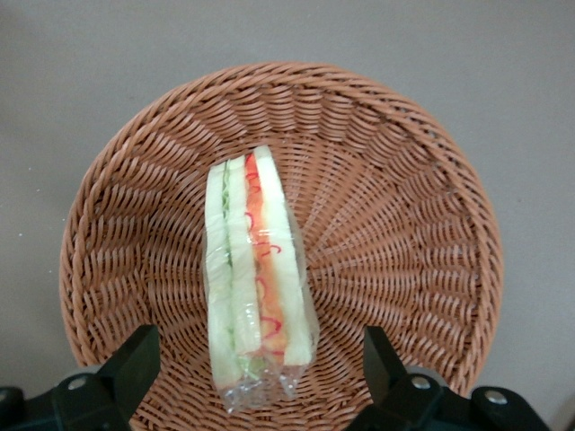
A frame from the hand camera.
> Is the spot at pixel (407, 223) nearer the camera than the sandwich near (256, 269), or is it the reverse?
The sandwich near (256, 269)
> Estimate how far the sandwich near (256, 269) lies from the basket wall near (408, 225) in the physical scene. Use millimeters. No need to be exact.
Approx. 142 mm
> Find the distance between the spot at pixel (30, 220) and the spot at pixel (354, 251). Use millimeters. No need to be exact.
Approx. 254 mm
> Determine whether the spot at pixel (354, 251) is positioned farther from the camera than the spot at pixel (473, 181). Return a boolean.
True
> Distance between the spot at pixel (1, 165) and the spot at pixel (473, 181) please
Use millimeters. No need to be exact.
Approx. 343 mm
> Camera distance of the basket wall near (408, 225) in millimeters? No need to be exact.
Approx. 270 mm
